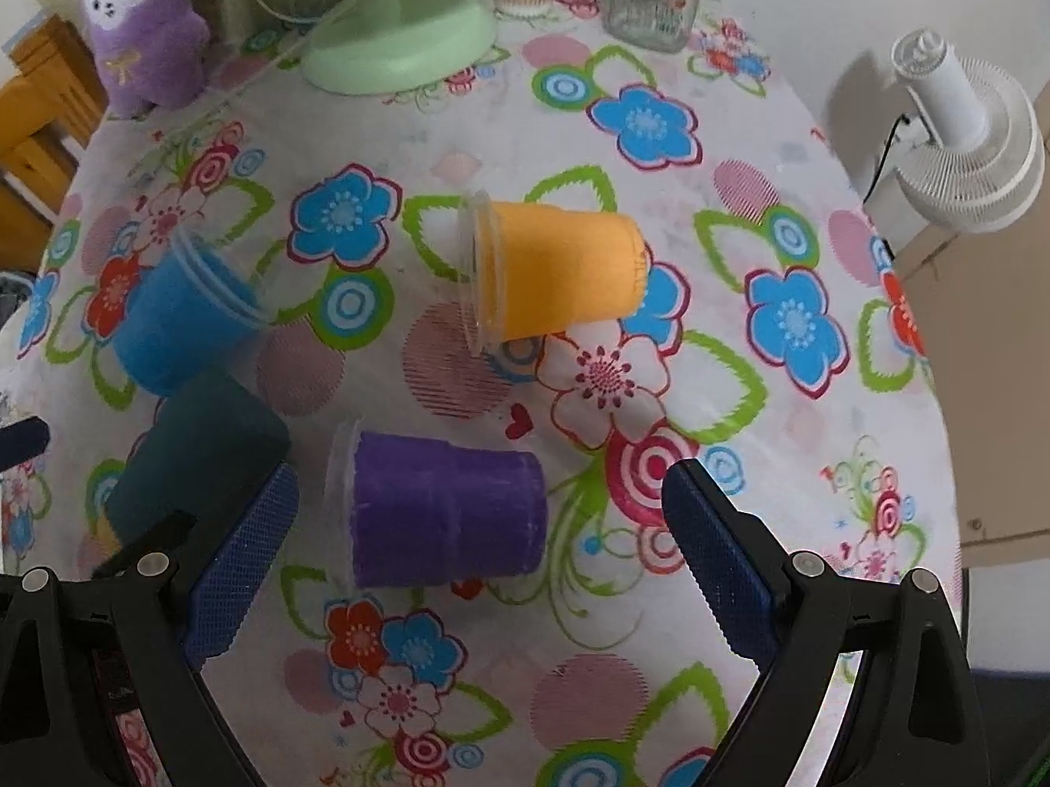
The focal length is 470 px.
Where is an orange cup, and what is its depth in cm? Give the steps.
Position in the image: (552, 273)
Edge pixels: (543, 204), (565, 330)
Apparent size = sqrt((565 - 543)^2 + (330 - 204)^2) = 128 px
Real size: about 5.7 cm
Depth = focal length * real size / apparent size = 470 * 5.7 / 128 = 20.9 cm
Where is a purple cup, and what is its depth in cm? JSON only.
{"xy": [445, 511], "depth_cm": 15.7}
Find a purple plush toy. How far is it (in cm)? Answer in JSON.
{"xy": [137, 24], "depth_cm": 26.6}
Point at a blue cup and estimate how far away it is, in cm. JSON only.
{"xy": [183, 315], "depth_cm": 19.9}
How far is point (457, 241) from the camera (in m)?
0.27
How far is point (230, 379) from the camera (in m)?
0.20
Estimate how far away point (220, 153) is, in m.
0.32
